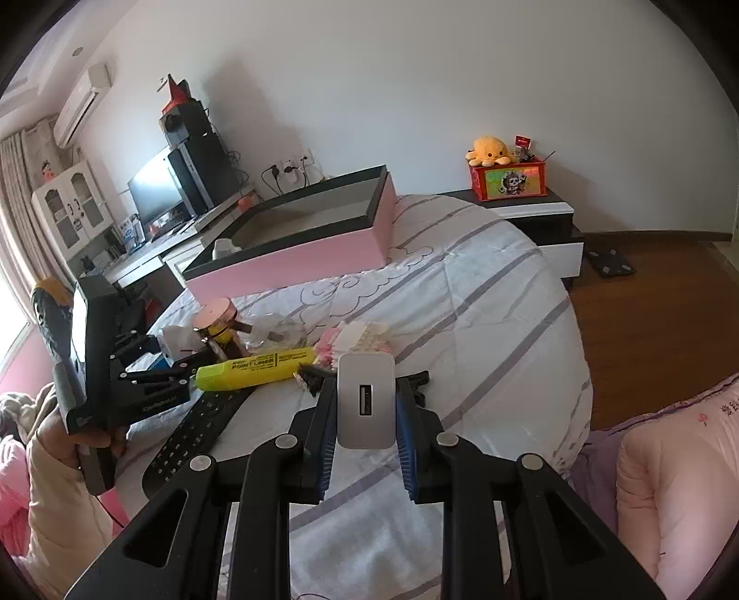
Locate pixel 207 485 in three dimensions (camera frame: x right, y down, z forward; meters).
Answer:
(-0.039, 0.042, 0.054)

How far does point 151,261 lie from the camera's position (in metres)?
1.090

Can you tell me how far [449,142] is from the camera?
3.596 feet

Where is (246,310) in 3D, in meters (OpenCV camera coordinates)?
(-0.135, -0.007, 0.312)

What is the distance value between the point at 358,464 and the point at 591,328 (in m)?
1.196

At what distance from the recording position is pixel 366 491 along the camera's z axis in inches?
4.97

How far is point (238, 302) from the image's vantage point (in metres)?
0.334

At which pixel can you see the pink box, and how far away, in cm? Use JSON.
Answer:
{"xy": [295, 258], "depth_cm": 29.6}

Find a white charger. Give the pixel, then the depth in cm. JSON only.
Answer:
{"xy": [366, 406], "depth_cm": 10.9}

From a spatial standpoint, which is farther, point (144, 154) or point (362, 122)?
point (144, 154)

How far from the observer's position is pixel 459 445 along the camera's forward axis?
7.2 centimetres

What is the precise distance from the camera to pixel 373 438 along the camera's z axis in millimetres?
107

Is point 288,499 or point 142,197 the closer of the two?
point 288,499

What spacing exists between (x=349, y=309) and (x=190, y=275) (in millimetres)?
247

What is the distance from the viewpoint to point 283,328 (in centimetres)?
23.8

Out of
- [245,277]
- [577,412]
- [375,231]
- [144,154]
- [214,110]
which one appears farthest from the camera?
[144,154]

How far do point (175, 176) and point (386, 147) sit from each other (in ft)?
3.294

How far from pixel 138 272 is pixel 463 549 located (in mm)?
1670

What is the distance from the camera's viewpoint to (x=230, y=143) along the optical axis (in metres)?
1.196
